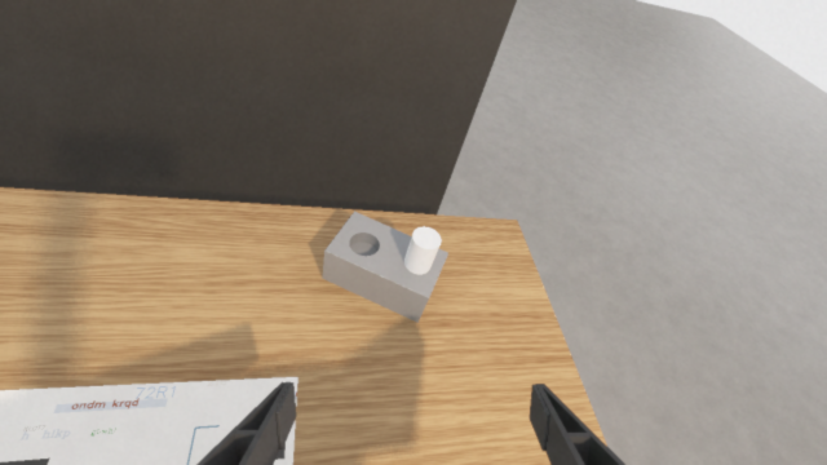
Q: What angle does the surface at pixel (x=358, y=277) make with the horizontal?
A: About 90°.
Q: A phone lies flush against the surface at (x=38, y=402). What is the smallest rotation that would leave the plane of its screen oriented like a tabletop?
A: About 0°.
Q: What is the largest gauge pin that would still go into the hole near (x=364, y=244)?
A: About 22 millimeters.
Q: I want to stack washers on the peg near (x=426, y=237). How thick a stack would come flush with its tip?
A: About 28 millimeters.
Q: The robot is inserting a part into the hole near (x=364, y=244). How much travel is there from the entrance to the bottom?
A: About 11 millimeters.
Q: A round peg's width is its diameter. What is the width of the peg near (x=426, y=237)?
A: About 19 millimeters.
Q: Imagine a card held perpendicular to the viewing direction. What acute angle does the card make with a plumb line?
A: About 46°.
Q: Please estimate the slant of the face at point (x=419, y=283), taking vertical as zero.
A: About 90°.
